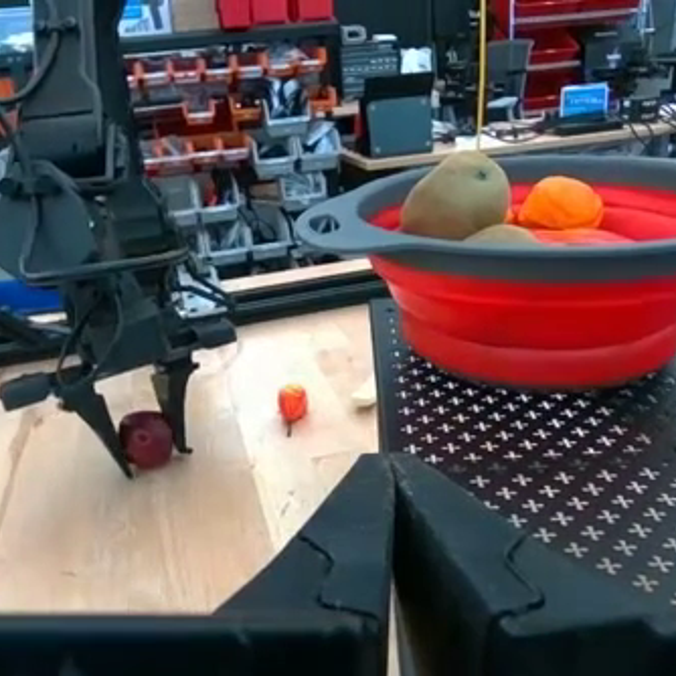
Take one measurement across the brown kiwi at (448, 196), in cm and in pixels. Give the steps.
True span ≈ 5.3 cm
Opposite edges: (407, 196), (511, 196)
Span in the image = 511 - 407 = 104 px
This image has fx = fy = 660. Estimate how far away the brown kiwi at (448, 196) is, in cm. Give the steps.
Depth = focal length × true span / span in the image = 660 × 5.3 / 104 = 33.6 cm
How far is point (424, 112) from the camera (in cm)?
234.6
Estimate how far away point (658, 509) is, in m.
0.229
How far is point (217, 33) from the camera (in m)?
2.128
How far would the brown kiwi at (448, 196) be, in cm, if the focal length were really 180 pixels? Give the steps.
Depth = focal length × true span / span in the image = 180 × 5.3 / 104 = 9.2 cm
